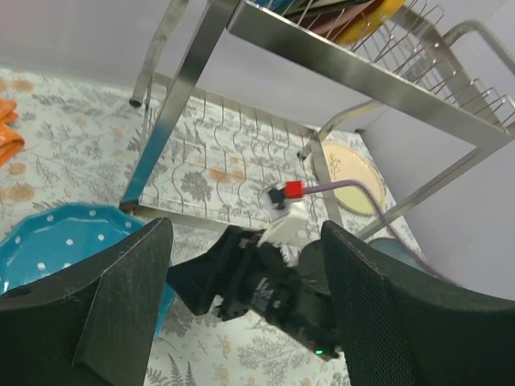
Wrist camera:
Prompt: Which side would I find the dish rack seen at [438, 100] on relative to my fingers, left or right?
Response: right

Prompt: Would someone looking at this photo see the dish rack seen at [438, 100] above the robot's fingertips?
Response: yes

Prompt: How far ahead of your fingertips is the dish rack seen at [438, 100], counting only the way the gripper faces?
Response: 21.6 centimeters

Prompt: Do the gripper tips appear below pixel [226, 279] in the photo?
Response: no

